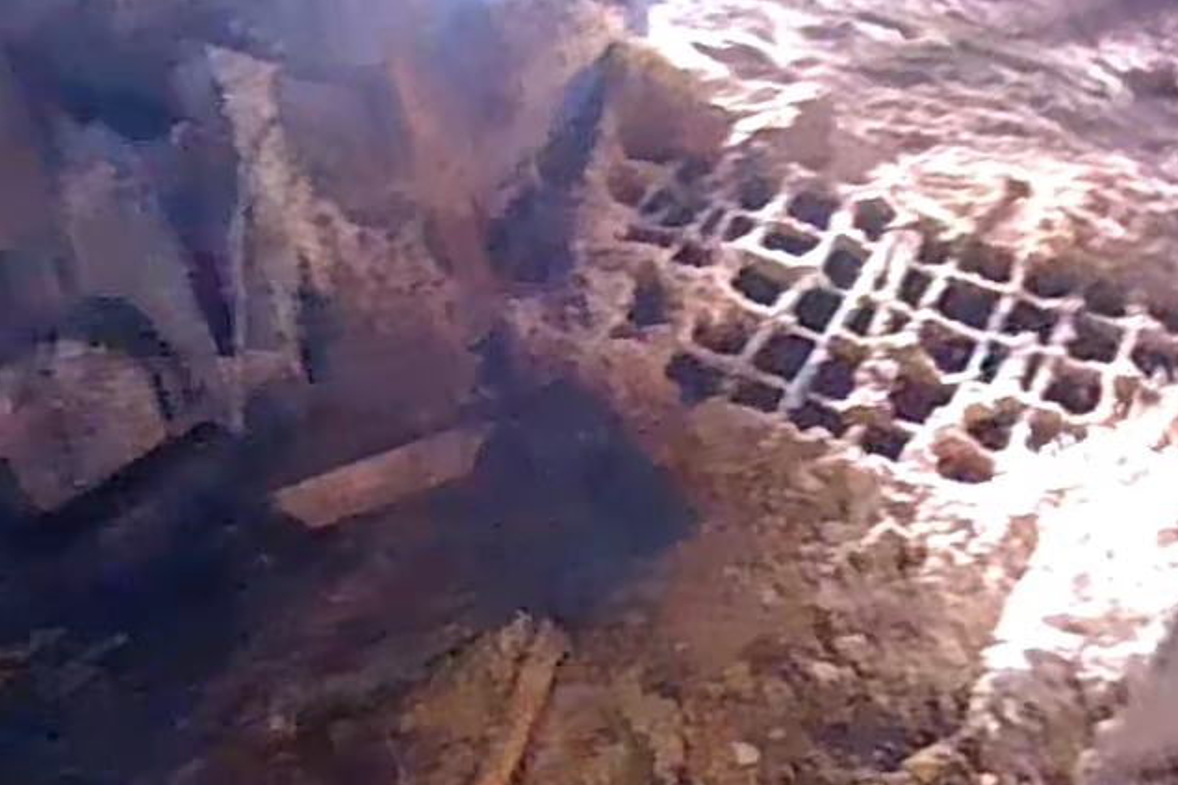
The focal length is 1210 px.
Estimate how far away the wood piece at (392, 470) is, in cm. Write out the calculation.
Edge pixels: (273, 509), (488, 434)
True size ≈ 29.0 cm
Apparent size = √((488 − 273)² + (509 − 434)²) = 228 px
Depth = focal length × true size / apparent size = 1210 × 29.0 / 228 = 153.9 cm
